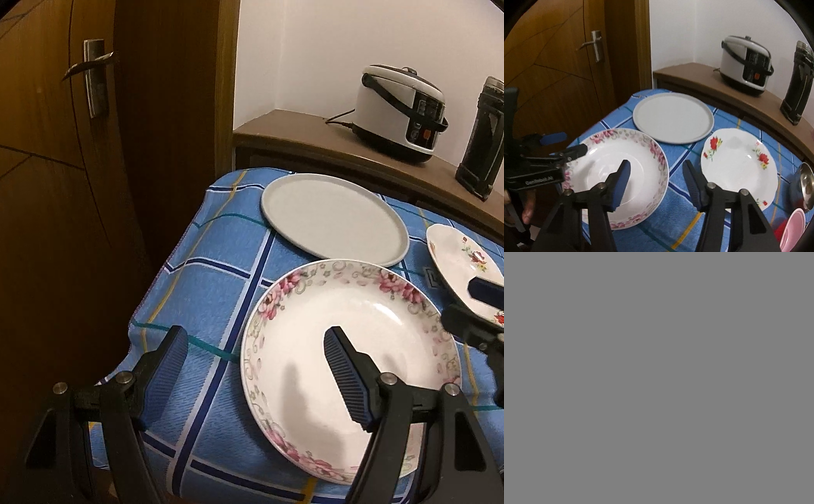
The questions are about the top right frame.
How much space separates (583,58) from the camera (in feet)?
1.201

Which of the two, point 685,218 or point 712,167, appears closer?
point 685,218

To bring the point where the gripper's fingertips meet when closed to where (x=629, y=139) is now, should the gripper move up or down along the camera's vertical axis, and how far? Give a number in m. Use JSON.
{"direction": "up", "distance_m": 0.024}

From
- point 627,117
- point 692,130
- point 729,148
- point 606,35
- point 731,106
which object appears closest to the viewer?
point 729,148

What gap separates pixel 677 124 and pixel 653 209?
0.636ft

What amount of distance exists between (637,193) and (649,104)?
242mm

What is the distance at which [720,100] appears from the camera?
0.334 m

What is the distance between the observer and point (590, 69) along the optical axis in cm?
41.9

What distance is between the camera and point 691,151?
214 mm

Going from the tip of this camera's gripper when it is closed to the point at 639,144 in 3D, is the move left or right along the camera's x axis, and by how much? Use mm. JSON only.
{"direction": "left", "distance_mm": 30}

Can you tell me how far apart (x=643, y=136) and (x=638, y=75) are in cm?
29.7

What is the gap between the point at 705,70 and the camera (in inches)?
19.48

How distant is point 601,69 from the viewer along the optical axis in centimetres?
46.1

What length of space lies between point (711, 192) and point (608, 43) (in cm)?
60.3

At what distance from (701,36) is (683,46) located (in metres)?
0.174

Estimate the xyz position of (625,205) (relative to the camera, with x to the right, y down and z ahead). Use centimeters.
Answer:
(-4.3, 10.4, 14.1)

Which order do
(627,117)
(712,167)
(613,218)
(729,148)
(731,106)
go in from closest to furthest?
(613,218)
(712,167)
(729,148)
(627,117)
(731,106)

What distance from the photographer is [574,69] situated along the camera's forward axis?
0.359 metres

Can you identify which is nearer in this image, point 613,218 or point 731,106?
point 613,218

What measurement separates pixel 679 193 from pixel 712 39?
78.2 cm

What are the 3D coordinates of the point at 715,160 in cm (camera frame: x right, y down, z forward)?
(10.7, 4.9, 18.7)

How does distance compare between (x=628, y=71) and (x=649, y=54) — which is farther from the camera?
(x=628, y=71)

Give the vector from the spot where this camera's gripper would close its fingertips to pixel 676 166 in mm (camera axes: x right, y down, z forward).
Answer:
(35, 21, 64)

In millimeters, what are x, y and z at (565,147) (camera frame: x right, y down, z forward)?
(-453, 77, 468)

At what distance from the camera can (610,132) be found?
0.217 m

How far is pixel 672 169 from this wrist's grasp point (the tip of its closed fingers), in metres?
0.071

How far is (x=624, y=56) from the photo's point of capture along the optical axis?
38.8cm
